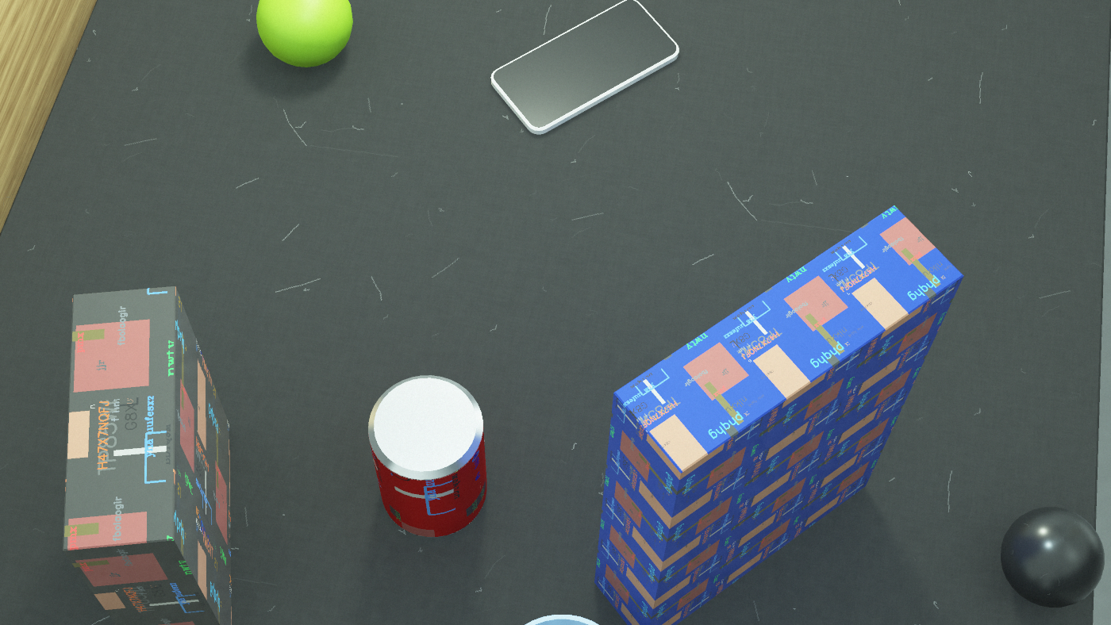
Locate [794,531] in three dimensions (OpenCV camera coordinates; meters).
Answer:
(0.163, 0.149, 1.108)

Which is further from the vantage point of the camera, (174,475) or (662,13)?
(662,13)

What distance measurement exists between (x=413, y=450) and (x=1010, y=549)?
40.0 cm

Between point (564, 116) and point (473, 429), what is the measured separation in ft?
1.12

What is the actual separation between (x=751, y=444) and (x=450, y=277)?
1.342ft

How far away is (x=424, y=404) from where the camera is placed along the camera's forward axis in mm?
1051

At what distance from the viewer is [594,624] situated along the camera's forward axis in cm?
100.7

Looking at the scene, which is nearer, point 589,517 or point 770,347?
point 770,347

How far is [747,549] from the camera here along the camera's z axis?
1058mm

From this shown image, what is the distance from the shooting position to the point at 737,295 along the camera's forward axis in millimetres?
1219

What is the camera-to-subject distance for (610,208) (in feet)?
4.12

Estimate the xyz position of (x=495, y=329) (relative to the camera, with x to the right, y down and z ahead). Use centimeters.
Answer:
(-4.4, 1.3, 120.3)

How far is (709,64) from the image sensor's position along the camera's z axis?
1322mm

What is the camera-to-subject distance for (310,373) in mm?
1183

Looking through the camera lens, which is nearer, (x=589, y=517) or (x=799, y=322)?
(x=799, y=322)

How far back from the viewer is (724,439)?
836 mm

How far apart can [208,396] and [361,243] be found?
0.686 ft
